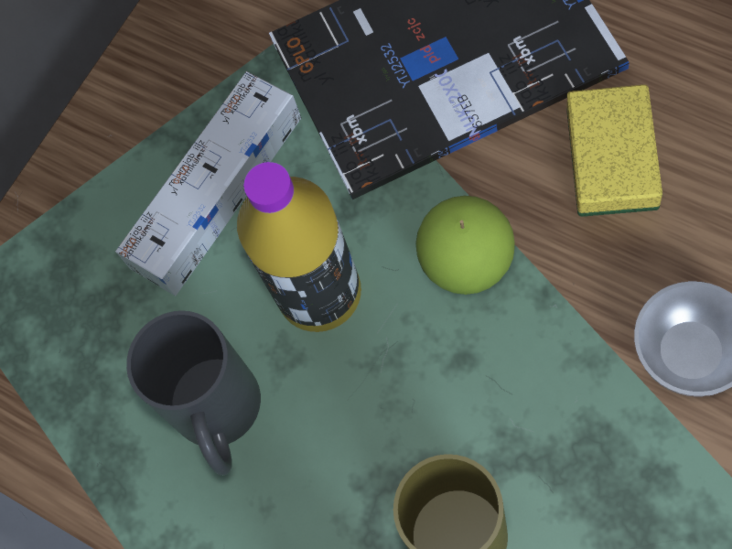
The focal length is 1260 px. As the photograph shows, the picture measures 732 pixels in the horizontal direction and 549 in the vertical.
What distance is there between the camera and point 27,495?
0.959 m

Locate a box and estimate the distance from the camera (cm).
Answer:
(209, 183), 98.9 cm

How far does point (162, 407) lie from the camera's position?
853 mm

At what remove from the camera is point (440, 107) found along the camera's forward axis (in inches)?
40.13

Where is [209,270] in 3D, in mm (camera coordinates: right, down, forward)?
(-125, -3, 1006)

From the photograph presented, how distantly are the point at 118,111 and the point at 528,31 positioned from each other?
1.155 ft

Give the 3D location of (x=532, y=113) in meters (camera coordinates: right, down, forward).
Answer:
(0.134, -0.130, 1.017)

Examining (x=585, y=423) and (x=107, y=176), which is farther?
(x=107, y=176)

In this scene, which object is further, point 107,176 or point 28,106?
point 28,106

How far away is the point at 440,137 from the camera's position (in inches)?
39.75

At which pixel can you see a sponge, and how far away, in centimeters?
[613,151], 96.6 centimeters

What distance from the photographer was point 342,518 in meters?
0.921

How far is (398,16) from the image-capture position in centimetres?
105.5

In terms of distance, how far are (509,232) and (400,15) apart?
0.238 m

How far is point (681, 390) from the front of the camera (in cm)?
88.8

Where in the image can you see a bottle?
(298, 248)

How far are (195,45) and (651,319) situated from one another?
0.455 metres

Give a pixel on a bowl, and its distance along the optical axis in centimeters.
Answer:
(687, 339), 93.1 centimeters

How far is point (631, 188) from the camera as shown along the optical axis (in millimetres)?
953

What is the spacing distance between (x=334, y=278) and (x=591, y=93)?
10.30 inches

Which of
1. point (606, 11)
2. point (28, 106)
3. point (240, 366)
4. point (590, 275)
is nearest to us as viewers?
point (240, 366)
